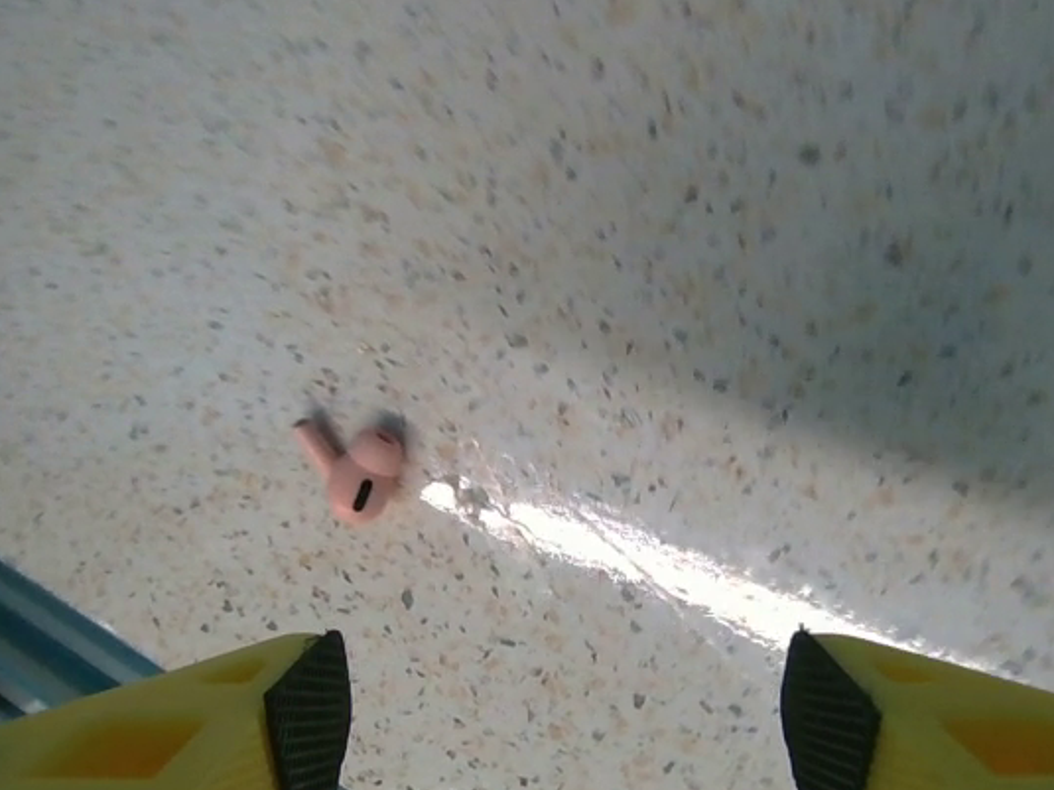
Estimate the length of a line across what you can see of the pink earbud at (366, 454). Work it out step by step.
True span ≈ 2.0 cm
Edges: (324, 475), (398, 439)
Span in pixels = √((398 - 324)² + (475 - 439)²) = 82 px
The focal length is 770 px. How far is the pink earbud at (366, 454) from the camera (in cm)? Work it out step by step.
Depth = focal length × true span / span in pixels = 770 × 2.0 / 82 = 18.8 cm
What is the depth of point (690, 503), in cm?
16.0
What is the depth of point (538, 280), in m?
0.167
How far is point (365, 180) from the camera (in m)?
0.181
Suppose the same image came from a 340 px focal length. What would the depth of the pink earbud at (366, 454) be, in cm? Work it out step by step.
Depth = focal length × true span / span in pixels = 340 × 2.0 / 82 = 8.3 cm
